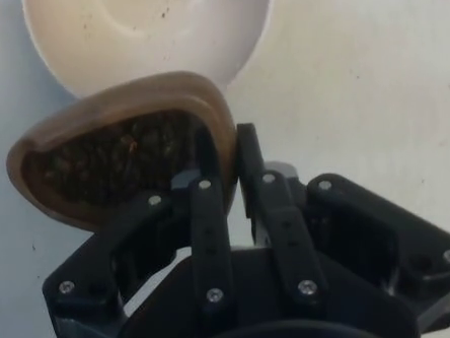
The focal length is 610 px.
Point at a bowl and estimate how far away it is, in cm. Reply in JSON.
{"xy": [99, 39], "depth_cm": 34.8}
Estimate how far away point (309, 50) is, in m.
0.36
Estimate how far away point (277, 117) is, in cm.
38.2
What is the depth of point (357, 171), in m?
0.40
